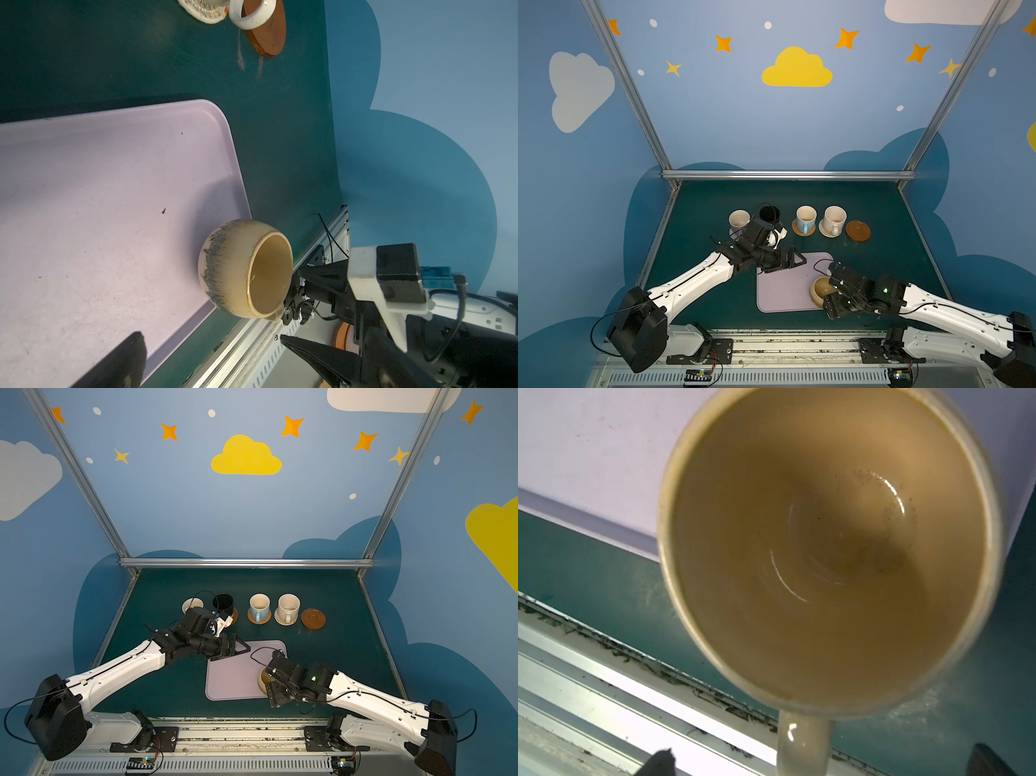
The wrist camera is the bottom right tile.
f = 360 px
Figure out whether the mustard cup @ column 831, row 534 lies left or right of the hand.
Right, no doubt.
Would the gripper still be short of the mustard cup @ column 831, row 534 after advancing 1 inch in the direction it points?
Yes.
